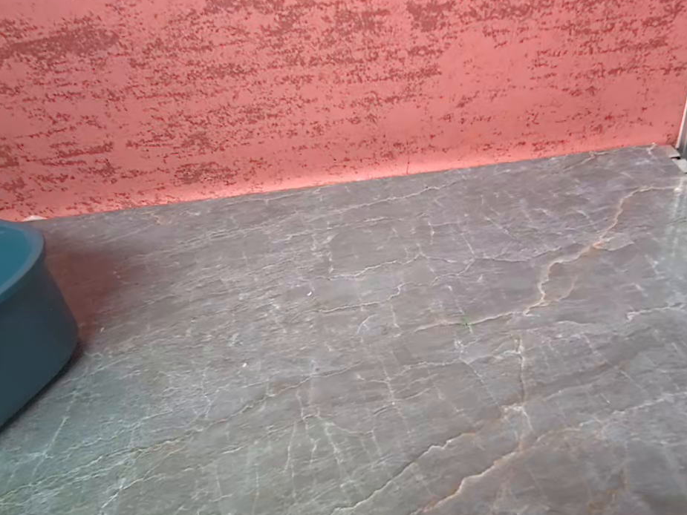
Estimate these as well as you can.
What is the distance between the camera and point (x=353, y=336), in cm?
30.0 cm
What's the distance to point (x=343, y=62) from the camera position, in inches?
16.9 in
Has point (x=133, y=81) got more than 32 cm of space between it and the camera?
Yep
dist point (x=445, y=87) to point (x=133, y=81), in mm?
256 mm
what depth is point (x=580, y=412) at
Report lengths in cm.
22.2 cm
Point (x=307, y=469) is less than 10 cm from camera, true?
Nope
